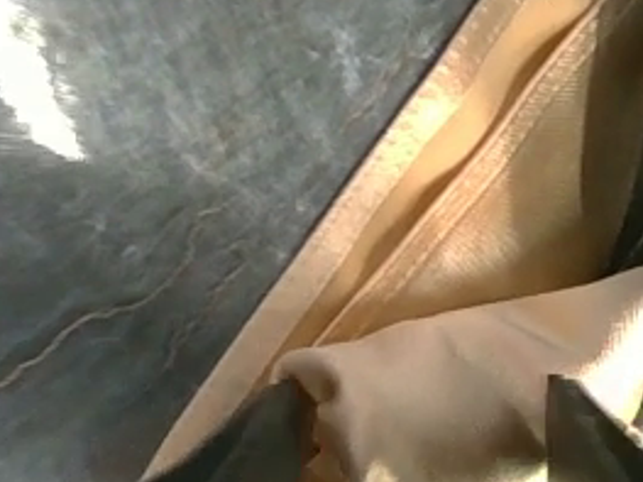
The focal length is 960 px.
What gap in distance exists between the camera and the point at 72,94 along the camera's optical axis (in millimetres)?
129

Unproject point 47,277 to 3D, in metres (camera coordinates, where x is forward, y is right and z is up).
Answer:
(0.134, -0.037, -0.005)

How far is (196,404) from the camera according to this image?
0.155 m

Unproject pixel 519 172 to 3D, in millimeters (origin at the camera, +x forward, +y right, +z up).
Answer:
(185, 39, 13)

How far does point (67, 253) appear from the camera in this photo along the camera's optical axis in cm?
13.5

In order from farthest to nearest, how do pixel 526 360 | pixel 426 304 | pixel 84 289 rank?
pixel 426 304, pixel 526 360, pixel 84 289

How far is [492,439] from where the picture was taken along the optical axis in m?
0.151

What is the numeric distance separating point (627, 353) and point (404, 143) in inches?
2.14

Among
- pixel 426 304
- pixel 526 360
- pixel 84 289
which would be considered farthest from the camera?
pixel 426 304

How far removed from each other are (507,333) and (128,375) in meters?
0.062

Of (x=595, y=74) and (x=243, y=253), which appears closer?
(x=243, y=253)

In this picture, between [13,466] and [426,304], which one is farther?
[426,304]

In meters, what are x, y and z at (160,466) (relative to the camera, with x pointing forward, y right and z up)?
(0.154, -0.025, -0.036)

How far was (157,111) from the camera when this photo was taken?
0.450 feet

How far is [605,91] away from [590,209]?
0.024 meters

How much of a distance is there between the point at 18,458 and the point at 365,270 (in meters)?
0.063

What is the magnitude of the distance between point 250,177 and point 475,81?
0.158 feet

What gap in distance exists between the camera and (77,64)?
129 millimetres

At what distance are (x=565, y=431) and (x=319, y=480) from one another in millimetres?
49

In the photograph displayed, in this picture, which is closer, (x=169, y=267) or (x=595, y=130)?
(x=169, y=267)

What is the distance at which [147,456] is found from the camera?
0.501ft

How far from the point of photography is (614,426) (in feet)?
0.381

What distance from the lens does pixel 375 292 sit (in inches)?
6.73
